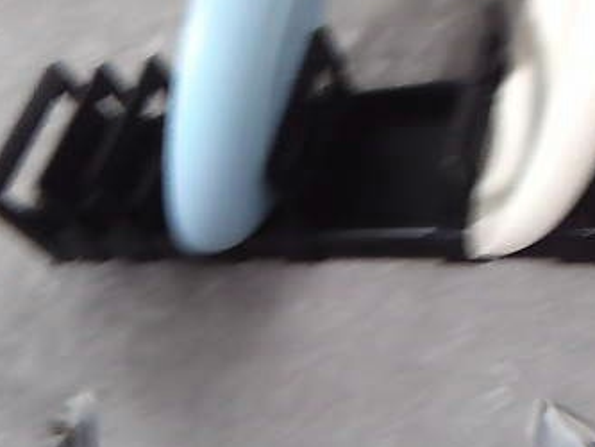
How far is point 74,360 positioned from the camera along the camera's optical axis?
512mm

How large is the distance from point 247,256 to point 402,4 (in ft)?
0.691

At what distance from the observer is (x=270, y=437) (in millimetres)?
411

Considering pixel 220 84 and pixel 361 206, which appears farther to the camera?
pixel 361 206

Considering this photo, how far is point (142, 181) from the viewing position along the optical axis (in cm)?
53.5

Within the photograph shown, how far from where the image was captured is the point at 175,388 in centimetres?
45.9

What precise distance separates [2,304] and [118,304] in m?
0.110

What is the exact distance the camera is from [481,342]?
386 millimetres

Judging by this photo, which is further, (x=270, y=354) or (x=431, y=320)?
(x=270, y=354)

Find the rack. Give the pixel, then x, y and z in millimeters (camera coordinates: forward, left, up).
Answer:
[340,183], at (479, -26, 24)

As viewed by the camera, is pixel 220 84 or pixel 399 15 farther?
pixel 399 15

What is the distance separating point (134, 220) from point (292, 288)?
0.404ft

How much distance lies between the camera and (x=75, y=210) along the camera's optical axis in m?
0.533

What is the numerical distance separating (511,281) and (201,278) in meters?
0.197

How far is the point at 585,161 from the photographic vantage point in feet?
0.917

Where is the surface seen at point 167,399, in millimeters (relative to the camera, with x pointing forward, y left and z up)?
(458, 75, -101)

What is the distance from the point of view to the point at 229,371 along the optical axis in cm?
44.9

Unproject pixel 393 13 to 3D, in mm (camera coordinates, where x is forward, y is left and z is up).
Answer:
(556, -66, 143)
